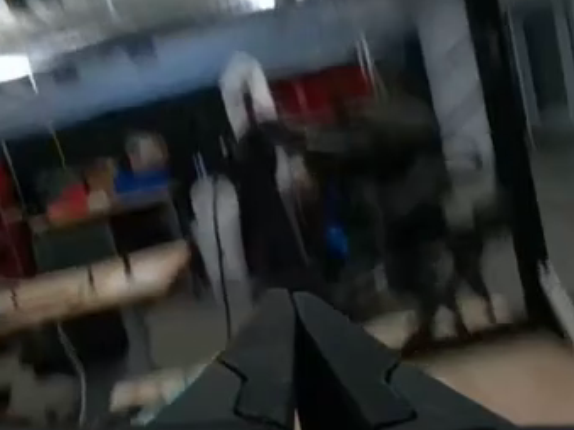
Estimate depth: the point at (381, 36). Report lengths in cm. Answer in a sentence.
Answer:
It's about 435 cm away.
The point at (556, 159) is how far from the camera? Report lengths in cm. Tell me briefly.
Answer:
Approximately 473 cm.
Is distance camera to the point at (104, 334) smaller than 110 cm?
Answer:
no
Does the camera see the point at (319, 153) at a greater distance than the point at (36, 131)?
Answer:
no
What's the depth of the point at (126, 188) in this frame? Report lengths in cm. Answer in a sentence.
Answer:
The camera is 398 cm from the point at (126, 188).
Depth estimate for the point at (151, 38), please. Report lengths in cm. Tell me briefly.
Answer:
Maybe 415 cm.
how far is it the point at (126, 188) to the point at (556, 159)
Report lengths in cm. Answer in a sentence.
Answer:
The distance is about 351 cm.
